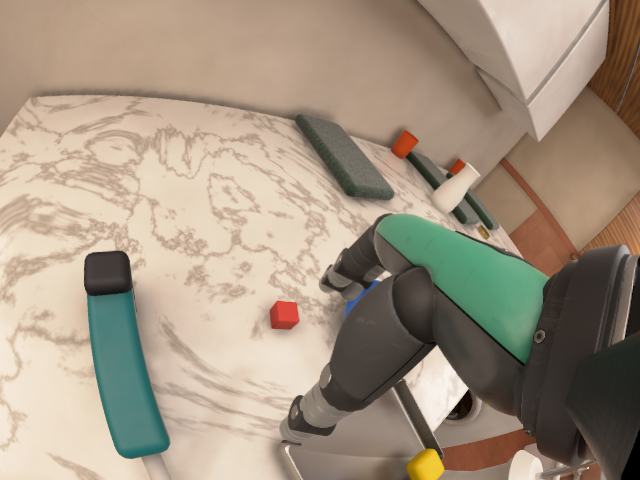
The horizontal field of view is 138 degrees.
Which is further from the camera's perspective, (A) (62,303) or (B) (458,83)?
(B) (458,83)

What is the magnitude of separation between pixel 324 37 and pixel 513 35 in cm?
61.7

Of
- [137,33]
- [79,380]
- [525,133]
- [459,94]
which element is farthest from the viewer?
[525,133]

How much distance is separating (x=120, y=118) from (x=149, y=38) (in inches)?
9.59

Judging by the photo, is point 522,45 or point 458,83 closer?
point 522,45

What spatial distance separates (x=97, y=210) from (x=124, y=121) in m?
0.303

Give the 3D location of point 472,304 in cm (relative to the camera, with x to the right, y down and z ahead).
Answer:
(4.5, 1.9, 6.8)

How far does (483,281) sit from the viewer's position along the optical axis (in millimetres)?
69

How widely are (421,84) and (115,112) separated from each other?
3.952 ft

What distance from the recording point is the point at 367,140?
1.228 meters

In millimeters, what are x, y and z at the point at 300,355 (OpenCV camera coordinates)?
(-29, 174, 375)

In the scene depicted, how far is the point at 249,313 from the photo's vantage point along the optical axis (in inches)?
14.92

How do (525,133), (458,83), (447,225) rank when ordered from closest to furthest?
1. (447,225)
2. (458,83)
3. (525,133)

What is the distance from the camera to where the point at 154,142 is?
49.4 centimetres

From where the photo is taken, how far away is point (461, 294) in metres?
0.073

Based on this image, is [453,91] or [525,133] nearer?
[453,91]

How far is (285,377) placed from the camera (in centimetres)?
34.0

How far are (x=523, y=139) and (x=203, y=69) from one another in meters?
2.764

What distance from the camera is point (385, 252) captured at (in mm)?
130

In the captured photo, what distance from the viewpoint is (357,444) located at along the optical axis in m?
0.309

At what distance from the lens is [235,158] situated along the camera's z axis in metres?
0.601

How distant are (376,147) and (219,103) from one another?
746 mm

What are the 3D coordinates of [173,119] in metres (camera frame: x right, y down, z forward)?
(-0.386, -0.317, 0.579)
